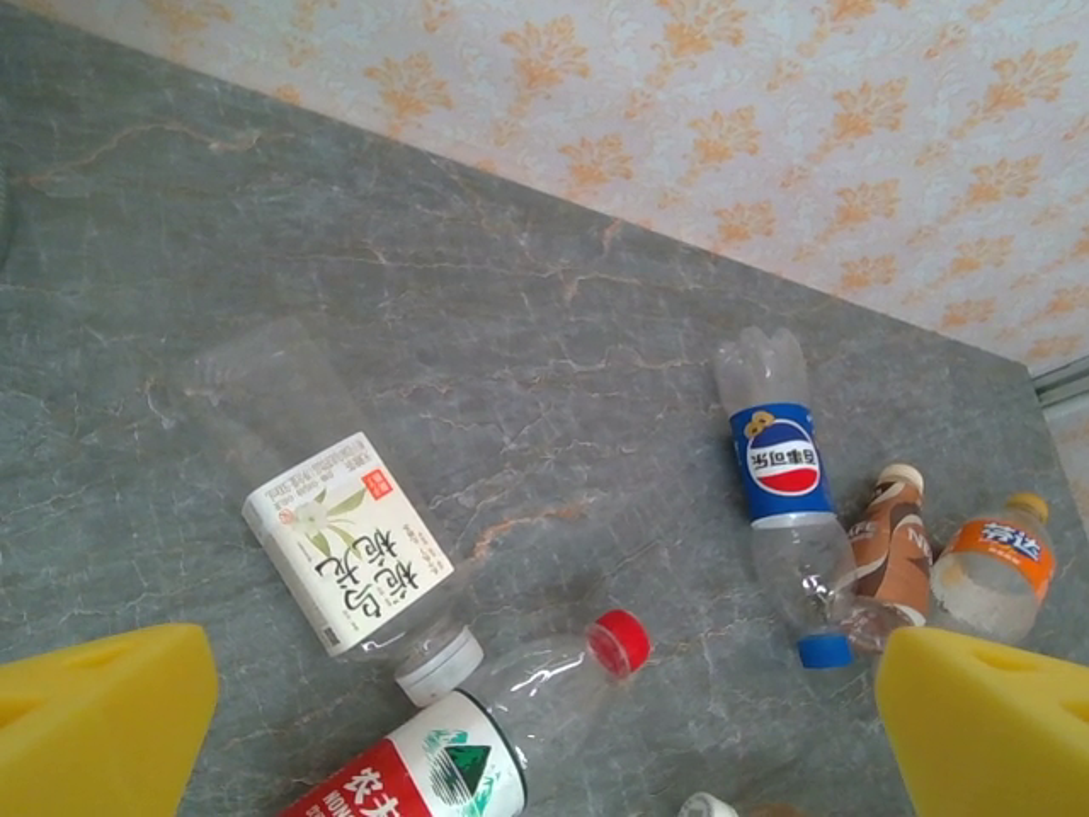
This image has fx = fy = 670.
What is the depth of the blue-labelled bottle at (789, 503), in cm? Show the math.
Physical span ≈ 22.9 cm
Edge pixels: (747, 329), (830, 668)
Apparent span = √((830 - 747)² + (668 - 329)²) = 349 px
Depth = focal length × physical span / apparent span = 670 × 22.9 / 349 = 44.0 cm
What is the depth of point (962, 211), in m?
0.536
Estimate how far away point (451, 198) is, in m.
0.469
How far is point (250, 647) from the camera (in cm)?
30.8
